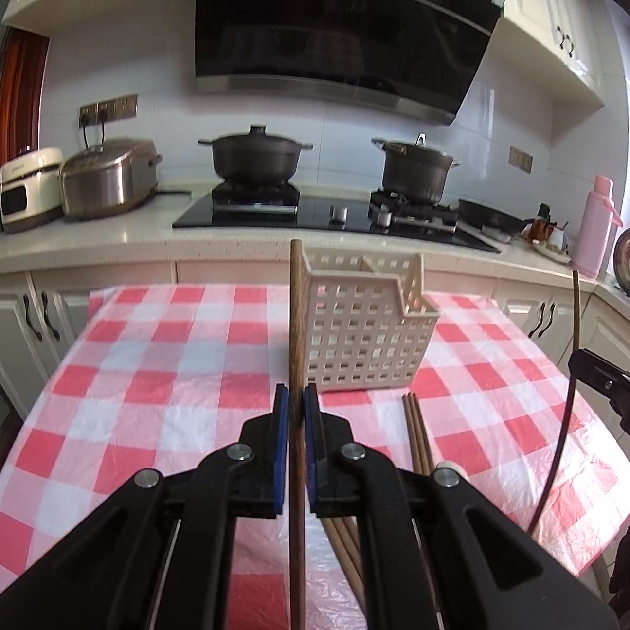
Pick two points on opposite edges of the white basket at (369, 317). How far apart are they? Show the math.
True size ≈ 15.7 cm
Edge pixels: (371, 252), (371, 388)
Size in the image = 388 − 252 = 136 px
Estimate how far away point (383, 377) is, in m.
0.334
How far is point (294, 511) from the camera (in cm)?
10.7
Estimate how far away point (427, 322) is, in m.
0.297
